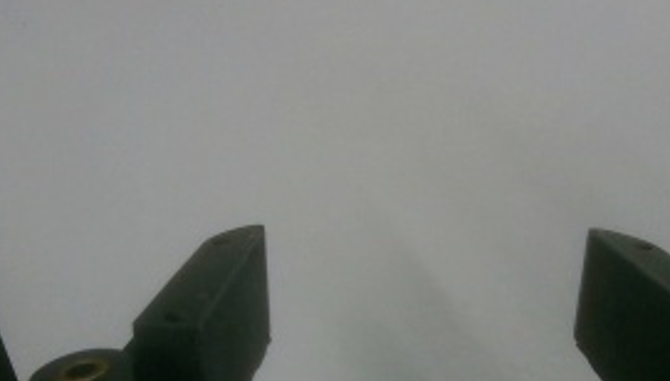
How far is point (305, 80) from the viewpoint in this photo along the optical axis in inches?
9.20

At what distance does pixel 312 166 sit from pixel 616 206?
115 mm

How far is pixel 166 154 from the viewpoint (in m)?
0.220

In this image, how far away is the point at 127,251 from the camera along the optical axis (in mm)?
199

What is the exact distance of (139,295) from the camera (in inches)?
7.43

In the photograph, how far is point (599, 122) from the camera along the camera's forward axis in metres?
0.210

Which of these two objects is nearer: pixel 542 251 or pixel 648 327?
pixel 648 327

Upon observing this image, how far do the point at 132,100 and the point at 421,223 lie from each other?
5.26 inches

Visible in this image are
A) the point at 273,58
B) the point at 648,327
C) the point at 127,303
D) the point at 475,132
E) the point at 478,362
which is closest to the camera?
the point at 648,327

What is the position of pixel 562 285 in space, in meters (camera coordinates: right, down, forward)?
(0.078, 0.032, 0.177)

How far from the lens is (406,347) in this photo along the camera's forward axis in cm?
17.0

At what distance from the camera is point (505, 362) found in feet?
0.542

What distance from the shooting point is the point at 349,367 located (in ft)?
0.554

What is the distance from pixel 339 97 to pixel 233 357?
6.28 inches

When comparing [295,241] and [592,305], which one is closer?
[592,305]

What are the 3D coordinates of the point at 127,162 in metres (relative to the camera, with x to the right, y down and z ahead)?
(-0.081, -0.011, 0.219)

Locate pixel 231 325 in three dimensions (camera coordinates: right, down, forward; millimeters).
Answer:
(-16, 21, 82)

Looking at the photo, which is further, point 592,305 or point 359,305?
point 359,305

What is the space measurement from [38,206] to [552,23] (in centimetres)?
22.8

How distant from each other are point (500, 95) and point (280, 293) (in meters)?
0.121

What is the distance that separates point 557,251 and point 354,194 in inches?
2.99

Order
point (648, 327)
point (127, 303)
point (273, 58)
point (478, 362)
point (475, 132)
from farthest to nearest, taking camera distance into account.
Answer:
point (273, 58) → point (475, 132) → point (127, 303) → point (478, 362) → point (648, 327)

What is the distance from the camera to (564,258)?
182 millimetres
